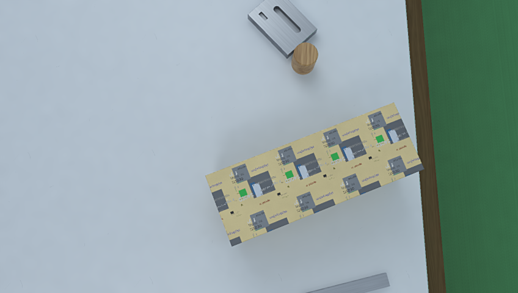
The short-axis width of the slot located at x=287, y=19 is 11 millimetres.
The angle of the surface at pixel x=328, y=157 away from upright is 90°.
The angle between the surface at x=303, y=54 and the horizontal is 0°.
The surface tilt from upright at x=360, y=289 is 90°.
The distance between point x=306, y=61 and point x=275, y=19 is 93 millimetres.
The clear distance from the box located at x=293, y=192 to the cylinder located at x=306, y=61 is 103 millimetres.
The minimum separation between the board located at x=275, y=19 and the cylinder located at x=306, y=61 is 5 millimetres.
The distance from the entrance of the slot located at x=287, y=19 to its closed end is 9 millimetres.
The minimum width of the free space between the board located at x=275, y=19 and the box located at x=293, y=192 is 137 millimetres.
